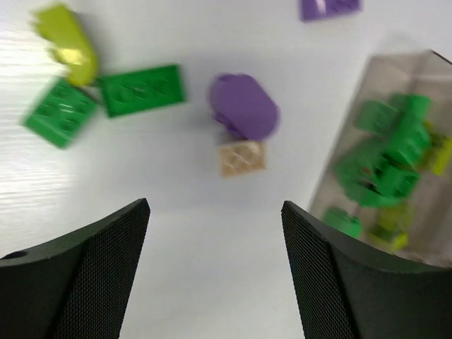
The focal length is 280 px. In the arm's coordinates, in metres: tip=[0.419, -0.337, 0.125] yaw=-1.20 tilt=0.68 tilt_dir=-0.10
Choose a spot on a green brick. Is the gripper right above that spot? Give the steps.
Green brick: pixel (150, 88)
Where the gripper would land: (177, 157)
Offset right in the picture ≈ -0.021 m
Offset up in the picture ≈ 0.060 m
Picture right, in the arm's axes = (cos(yaw), sin(yaw)) = (cos(-1.20), sin(-1.20)) = (0.362, -0.932)
Picture up, in the arm's axes = (-sin(yaw), cos(yaw)) = (0.932, 0.362)
Move = offset right × picture right + offset up × picture up = -0.021 × (0.362, -0.932) + 0.060 × (0.932, 0.362) = (0.048, 0.041) m
Target = tip + move = (0.419, -0.337) + (0.048, 0.041) = (0.467, -0.296) m
Distance to move = √(0.048² + 0.041²) = 0.063 m
Lined up (within 0.02 m)? 0.063 ≥ 0.02, so no
